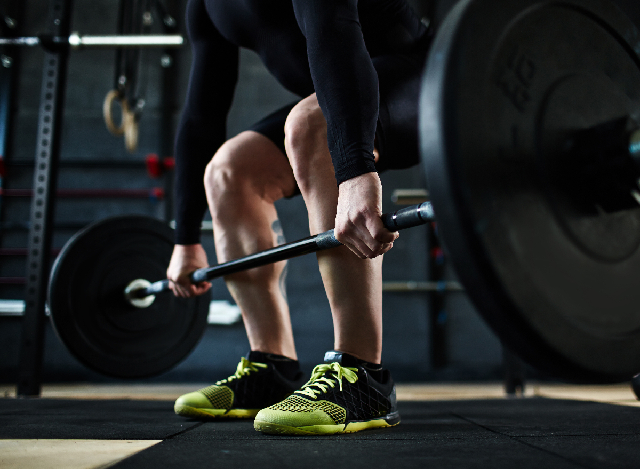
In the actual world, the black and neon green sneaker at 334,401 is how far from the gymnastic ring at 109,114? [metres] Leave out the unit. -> 1.97
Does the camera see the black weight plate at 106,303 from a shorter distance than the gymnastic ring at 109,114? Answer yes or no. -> yes
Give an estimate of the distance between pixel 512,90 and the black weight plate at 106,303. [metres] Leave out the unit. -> 1.54
